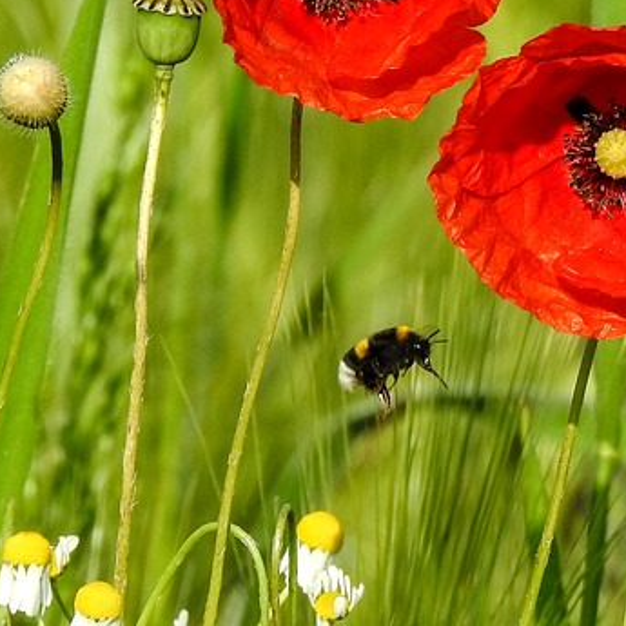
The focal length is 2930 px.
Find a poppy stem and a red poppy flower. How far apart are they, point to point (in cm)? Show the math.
Poppy stem: at (138, 329), depth ≈ 54.1 cm
Red poppy flower: at (601, 175), depth ≈ 61.6 cm
Offset in the image plane ≈ 9.5 cm
Depth offset = 61.6 - 54.1 = 7.5 cm
Straight-line distance = sqrt(offset in the image plane^2 + depth offset^2) = sqrt(9.5^2 + 7.5^2) = 12.1 cm
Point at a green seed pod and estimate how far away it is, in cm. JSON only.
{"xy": [167, 22], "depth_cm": 53.7}
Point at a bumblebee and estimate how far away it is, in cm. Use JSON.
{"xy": [385, 360], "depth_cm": 61.1}
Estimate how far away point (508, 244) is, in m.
0.579
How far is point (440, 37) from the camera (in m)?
0.572
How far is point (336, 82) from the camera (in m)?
0.563
